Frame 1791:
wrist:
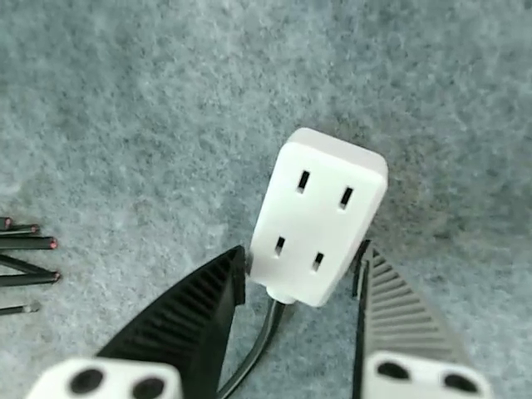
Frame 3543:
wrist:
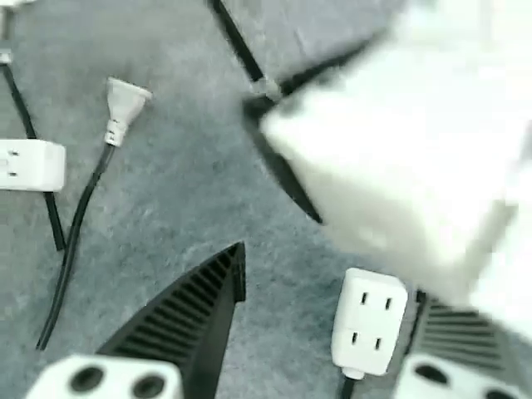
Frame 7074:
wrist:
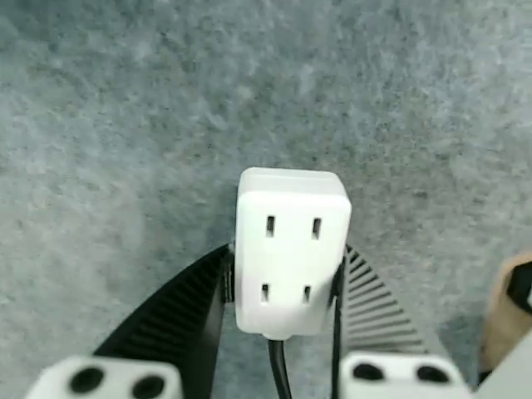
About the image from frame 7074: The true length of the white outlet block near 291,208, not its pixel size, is 5.7 centimetres.
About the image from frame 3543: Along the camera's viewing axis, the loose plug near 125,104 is 22.1 centimetres out.
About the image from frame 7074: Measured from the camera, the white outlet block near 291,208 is 10.6 centimetres away.
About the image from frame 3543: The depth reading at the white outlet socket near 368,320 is 18.3 centimetres.
